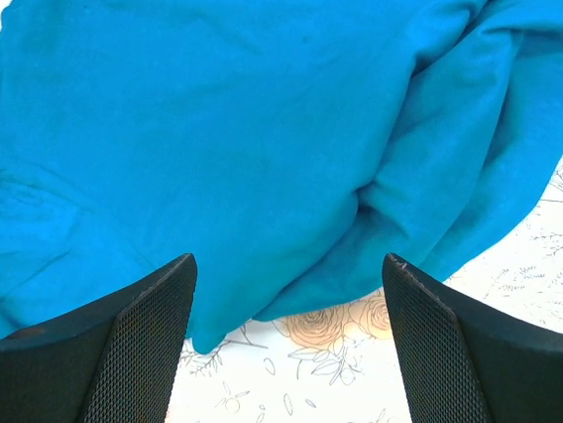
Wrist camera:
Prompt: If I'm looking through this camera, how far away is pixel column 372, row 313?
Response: The depth is 23.5 centimeters.

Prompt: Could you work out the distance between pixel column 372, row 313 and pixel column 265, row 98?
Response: 15.1 centimeters

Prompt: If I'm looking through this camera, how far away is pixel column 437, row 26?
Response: I'd say 18.0 centimeters.

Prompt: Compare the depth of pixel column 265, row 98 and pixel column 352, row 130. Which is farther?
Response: That's pixel column 265, row 98.

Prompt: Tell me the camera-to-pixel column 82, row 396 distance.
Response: Roughly 7.1 centimeters from the viewpoint.

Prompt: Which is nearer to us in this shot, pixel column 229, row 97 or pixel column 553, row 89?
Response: Pixel column 553, row 89 is nearer the lens.

